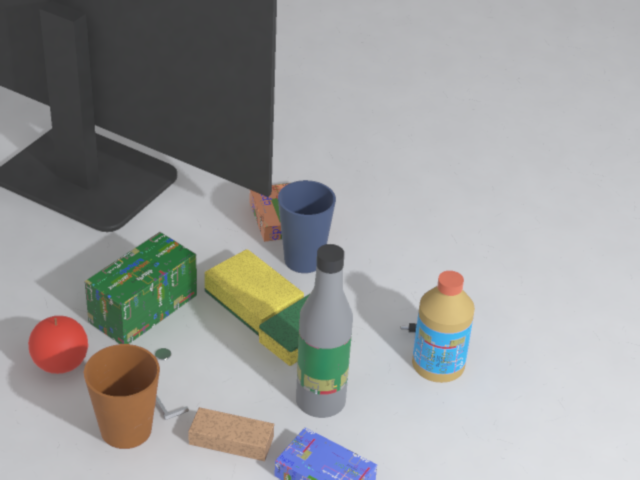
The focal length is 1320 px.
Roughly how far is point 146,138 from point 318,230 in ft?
0.879

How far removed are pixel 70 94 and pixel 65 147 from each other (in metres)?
0.096

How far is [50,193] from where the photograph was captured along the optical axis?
1831mm

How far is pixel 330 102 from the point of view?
204.9 centimetres

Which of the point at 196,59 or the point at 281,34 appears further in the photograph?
the point at 281,34

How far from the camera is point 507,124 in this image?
6.646ft

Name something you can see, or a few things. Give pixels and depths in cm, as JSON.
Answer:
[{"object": "sponge", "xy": [250, 289], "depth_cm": 166.4}, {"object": "cup", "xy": [305, 222], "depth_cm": 167.4}]

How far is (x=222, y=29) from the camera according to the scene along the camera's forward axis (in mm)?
1575

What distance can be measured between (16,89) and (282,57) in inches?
18.76

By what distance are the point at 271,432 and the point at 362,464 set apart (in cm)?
11.3

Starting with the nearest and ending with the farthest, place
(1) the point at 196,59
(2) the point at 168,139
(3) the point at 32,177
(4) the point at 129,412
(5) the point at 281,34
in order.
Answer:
1. (4) the point at 129,412
2. (1) the point at 196,59
3. (2) the point at 168,139
4. (3) the point at 32,177
5. (5) the point at 281,34

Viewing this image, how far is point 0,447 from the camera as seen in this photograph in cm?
149.5

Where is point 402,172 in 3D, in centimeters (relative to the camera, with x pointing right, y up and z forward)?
(12.0, 9.8, 192.1)

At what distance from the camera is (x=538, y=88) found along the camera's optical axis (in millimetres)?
2106

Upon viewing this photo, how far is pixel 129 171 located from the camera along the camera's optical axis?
1877mm

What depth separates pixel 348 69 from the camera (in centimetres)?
212.2

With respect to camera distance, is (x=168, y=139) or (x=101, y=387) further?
(x=168, y=139)

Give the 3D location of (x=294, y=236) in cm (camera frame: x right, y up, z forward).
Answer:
(-3.3, 0.4, 169.7)
